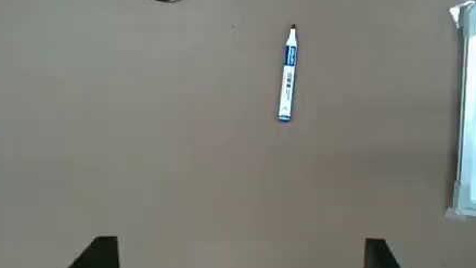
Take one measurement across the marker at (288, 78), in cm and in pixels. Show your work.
True size ≈ 13.6 cm
Opposite edges: (284, 122), (294, 25)
Apparent size = √((294 − 284)² + (122 − 25)²) = 98 px
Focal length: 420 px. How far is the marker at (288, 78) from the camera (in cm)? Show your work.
Distance = focal length × true size ÷ apparent size = 420 × 13.6 ÷ 98 = 58.3 cm
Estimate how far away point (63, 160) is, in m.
0.628
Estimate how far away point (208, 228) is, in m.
0.627
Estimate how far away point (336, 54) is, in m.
0.591
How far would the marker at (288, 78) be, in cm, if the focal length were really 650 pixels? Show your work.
Distance = focal length × true size ÷ apparent size = 650 × 13.6 ÷ 98 = 90.2 cm
